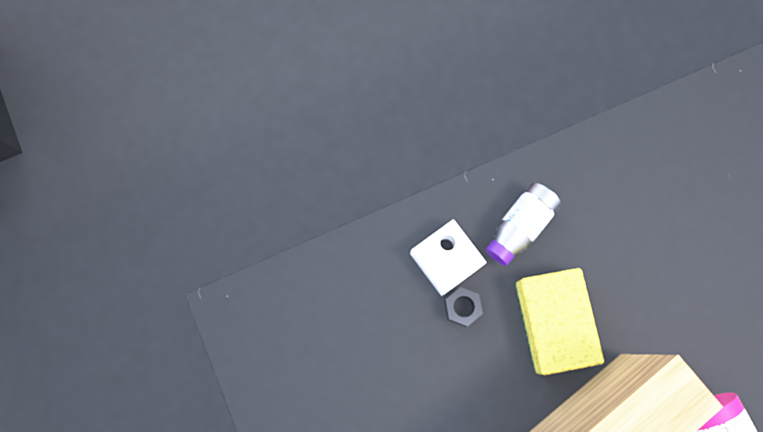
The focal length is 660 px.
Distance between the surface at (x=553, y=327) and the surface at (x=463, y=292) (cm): 10.5
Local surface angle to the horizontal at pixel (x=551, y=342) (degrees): 0
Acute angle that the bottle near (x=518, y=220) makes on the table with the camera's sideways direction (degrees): 51
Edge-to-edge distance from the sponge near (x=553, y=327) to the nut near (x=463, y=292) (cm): 4.7
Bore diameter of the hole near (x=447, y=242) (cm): 1.9
